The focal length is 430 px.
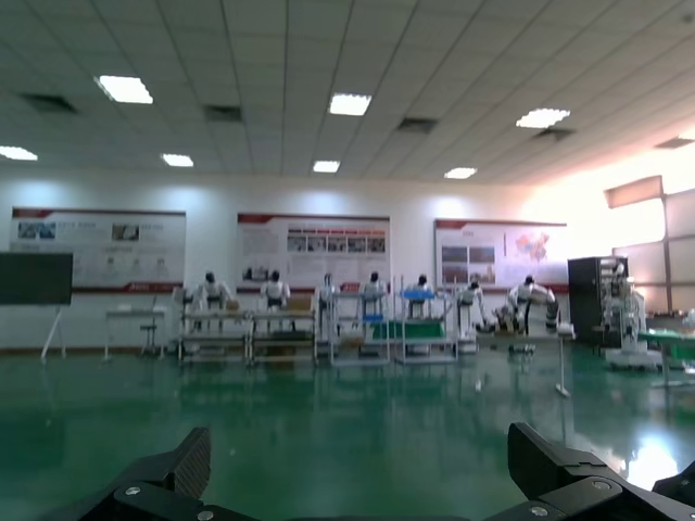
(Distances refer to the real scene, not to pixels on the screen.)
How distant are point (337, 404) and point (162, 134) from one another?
4.89 meters

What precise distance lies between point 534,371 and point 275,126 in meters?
5.38

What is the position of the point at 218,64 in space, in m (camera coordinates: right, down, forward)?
(-1.406, -2.169, 4.728)

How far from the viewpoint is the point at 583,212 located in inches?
378.10

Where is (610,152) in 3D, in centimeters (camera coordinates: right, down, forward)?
(482.6, -192.7, 764.9)

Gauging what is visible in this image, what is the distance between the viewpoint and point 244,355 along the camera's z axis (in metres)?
7.30

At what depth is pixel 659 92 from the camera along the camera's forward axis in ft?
17.95

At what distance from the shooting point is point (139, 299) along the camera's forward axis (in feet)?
26.05

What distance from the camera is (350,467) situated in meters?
3.19

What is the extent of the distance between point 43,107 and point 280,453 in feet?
18.29

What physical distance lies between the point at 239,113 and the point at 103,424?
417.2cm

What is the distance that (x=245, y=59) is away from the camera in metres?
4.63

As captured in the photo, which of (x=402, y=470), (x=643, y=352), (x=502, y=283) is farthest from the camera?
(x=502, y=283)

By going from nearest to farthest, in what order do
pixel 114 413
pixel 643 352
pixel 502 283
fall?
pixel 114 413 < pixel 643 352 < pixel 502 283

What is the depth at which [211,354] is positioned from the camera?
24.314 feet

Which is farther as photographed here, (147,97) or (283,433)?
(147,97)

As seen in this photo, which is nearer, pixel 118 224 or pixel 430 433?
pixel 430 433

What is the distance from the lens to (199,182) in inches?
340.66

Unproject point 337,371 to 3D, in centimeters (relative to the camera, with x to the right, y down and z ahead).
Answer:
(-11.7, 175.8, 662.7)

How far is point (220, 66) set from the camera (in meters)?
4.78

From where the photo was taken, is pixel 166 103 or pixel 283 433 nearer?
pixel 283 433

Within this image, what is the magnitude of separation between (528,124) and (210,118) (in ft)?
15.35

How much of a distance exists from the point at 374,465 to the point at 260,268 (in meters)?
5.74
